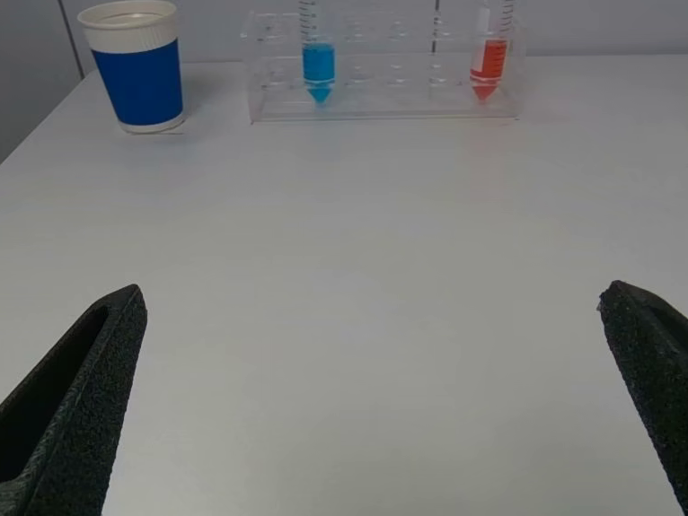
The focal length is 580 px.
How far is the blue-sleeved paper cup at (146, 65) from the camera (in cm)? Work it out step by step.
Real size: about 6.3 cm
Opposite edges: (99, 69), (179, 63)
Size in pixels = sqrt((179 - 99)^2 + (69 - 63)^2) = 80 px
Depth = focal length * real size / size in pixels = 580 * 6.3 / 80 = 45.7 cm
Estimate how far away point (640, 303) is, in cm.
10.5
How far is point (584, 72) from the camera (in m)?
0.602
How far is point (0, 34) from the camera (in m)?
0.693
